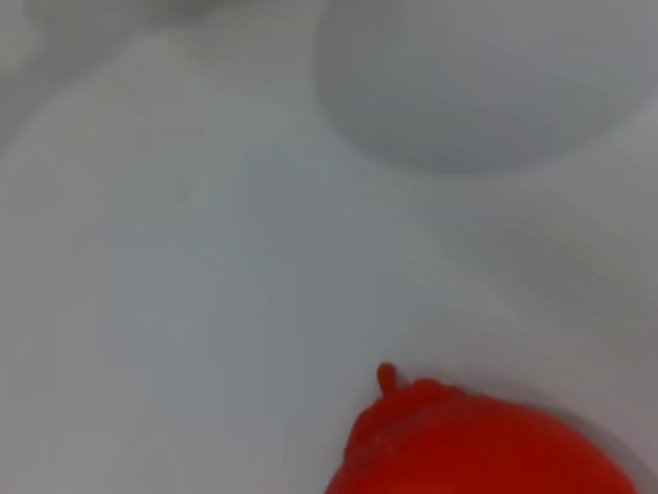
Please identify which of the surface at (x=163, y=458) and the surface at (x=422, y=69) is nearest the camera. surface at (x=163, y=458)
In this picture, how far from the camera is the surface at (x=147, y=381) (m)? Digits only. 0.258
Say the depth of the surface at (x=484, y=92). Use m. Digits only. 0.267
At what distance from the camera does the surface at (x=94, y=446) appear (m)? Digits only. 0.253
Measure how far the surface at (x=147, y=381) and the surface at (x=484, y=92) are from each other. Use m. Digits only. 0.161
